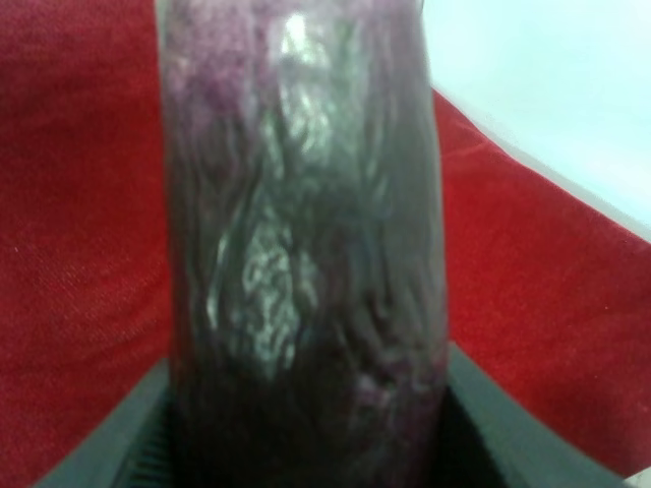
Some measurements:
Prompt: Would you say point (631, 32) sits under 20cm away from the camera? Answer yes or no.
Response: No

Prompt: How much is the distance from point (155, 243) to point (157, 328)?
Response: ~6.5cm

Prompt: Estimate how far from the lens point (155, 243) is.
Response: Estimated at 41.0cm.

Prompt: depth from camera for point (157, 328)
Response: Estimated at 37.3cm.

Prompt: Estimate the camera's range to point (491, 190).
Response: The camera is 44.9cm from point (491, 190).

Prompt: How far away does point (94, 237) sit from the point where this was shot?
Response: Close to 41.1cm.

